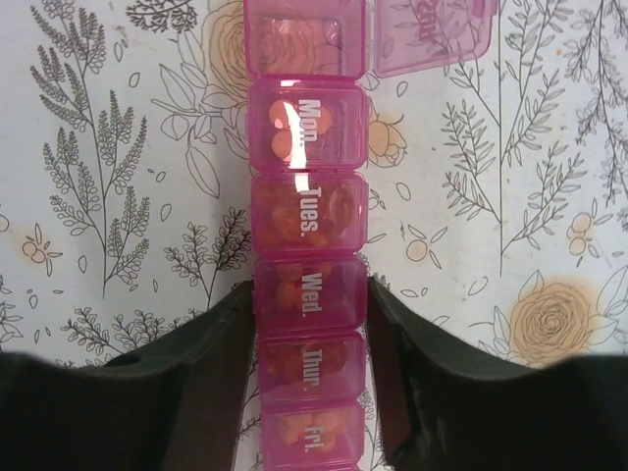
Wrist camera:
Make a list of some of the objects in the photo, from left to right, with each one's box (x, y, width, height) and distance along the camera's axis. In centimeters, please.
orange pill: [252, 183, 30, 21], 12.5 cm
orange pill: [257, 227, 25, 21], 12.8 cm
orange pill: [269, 100, 28, 30], 12.1 cm
orange pill: [271, 131, 21, 31], 12.3 cm
orange pill: [271, 206, 30, 35], 12.7 cm
orange pill: [276, 282, 21, 28], 13.1 cm
orange pill: [277, 264, 26, 18], 13.0 cm
orange pill: [278, 421, 21, 24], 14.2 cm
orange pill: [280, 414, 33, 24], 14.1 cm
orange pill: [307, 231, 23, 16], 12.9 cm
orange pill: [313, 411, 30, 23], 14.3 cm
orange pill: [316, 106, 17, 28], 12.4 cm
orange pill: [318, 433, 19, 19], 14.4 cm
orange pill: [336, 410, 10, 25], 14.4 cm

